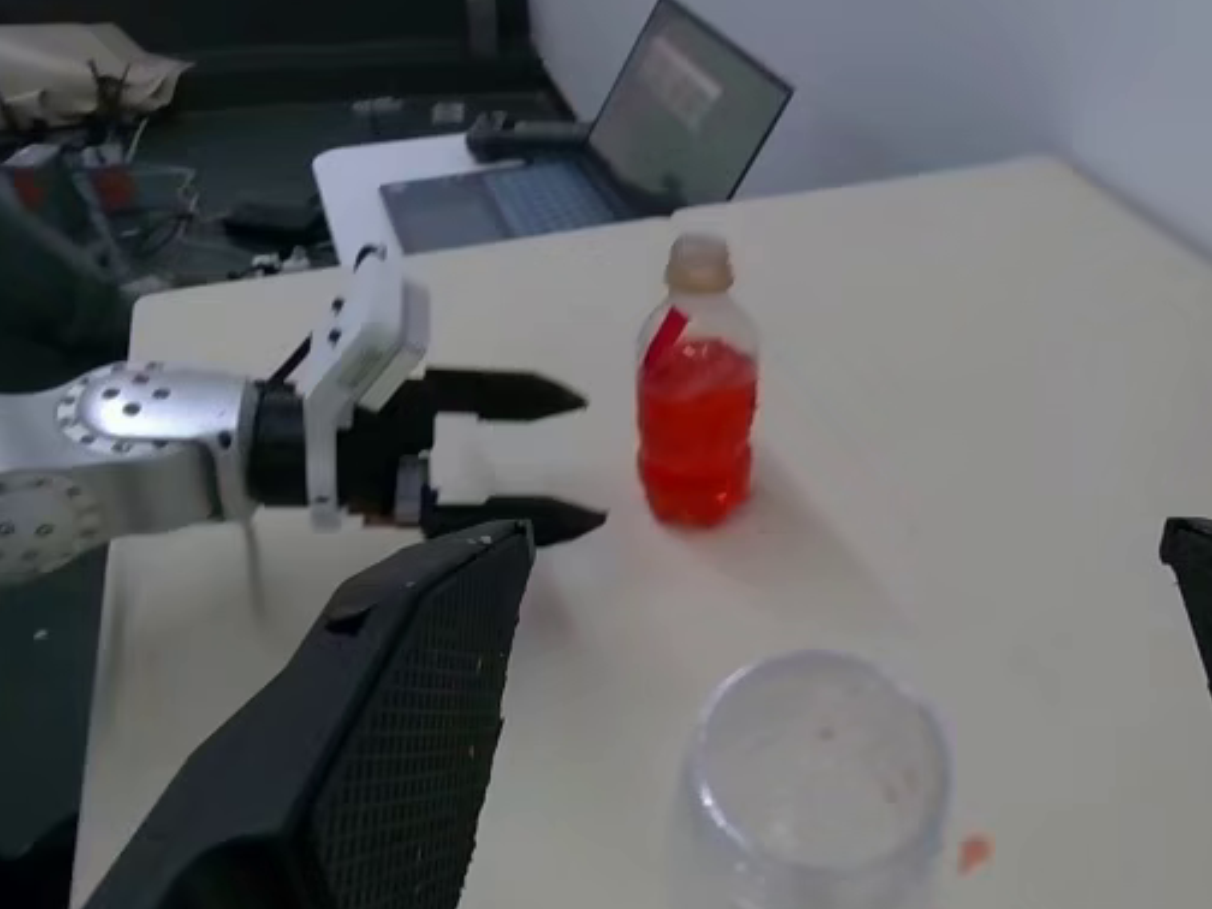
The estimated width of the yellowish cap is 1 inch.
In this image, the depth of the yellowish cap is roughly 17 inches.
